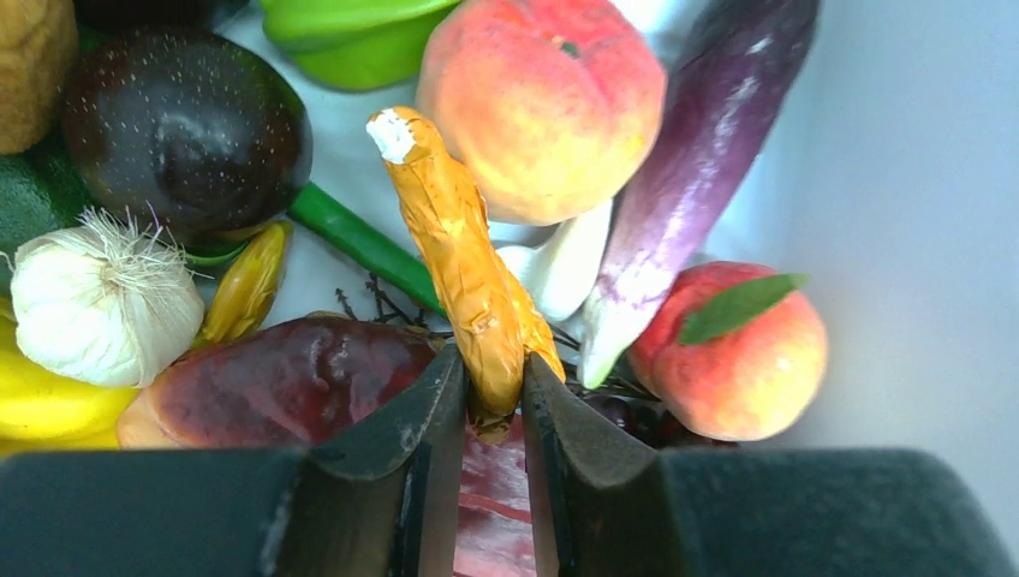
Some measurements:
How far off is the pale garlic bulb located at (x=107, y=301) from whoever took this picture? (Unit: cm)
about 13.4 cm
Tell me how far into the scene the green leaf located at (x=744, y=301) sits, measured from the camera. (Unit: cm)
about 18.2 cm
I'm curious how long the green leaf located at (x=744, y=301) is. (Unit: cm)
about 4.3 cm
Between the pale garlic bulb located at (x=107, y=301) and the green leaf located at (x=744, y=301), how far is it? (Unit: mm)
about 194 mm
